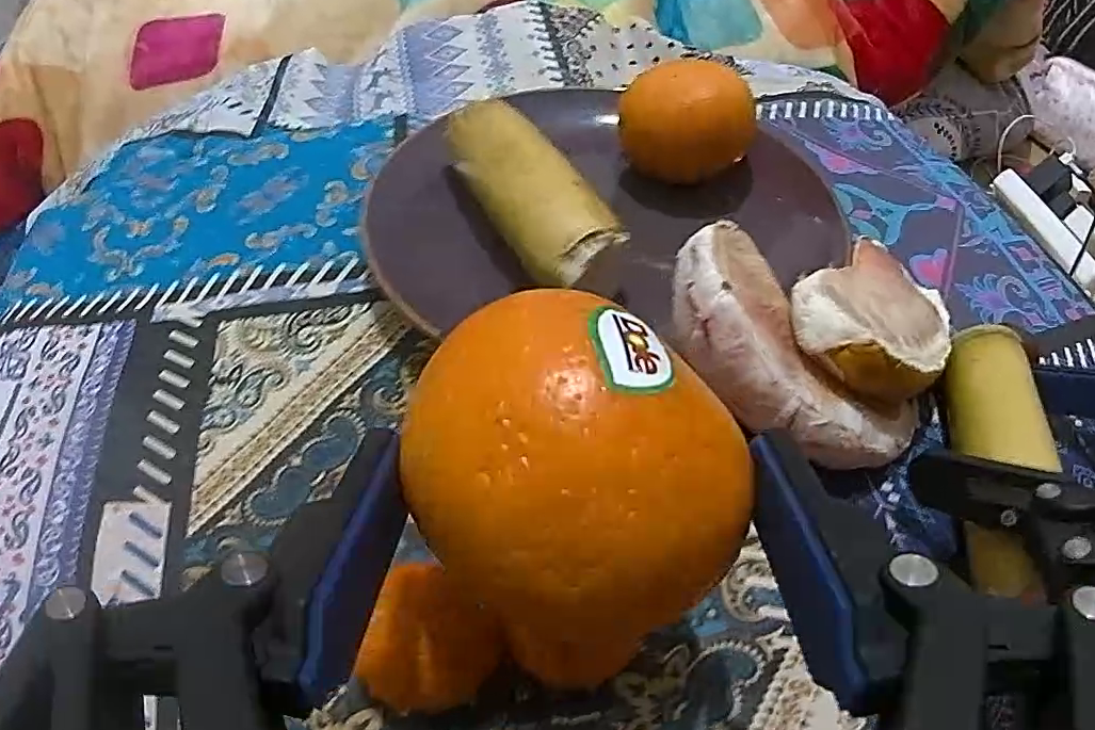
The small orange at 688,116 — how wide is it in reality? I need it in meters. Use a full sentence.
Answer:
Edge to edge, the small orange at 688,116 spans 0.059 m.
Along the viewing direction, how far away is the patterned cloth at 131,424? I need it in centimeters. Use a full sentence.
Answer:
The distance between the lens and the patterned cloth at 131,424 is 18.5 cm.
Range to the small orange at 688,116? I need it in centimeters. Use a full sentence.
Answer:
The distance from the camera to the small orange at 688,116 is 26.6 cm.
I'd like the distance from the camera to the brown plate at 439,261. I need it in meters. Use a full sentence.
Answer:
The brown plate at 439,261 lies at roughly 0.241 m from the camera.
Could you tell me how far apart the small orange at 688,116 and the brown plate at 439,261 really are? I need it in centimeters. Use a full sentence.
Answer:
A straight line from the small orange at 688,116 to the brown plate at 439,261 would be 11.7 cm long.
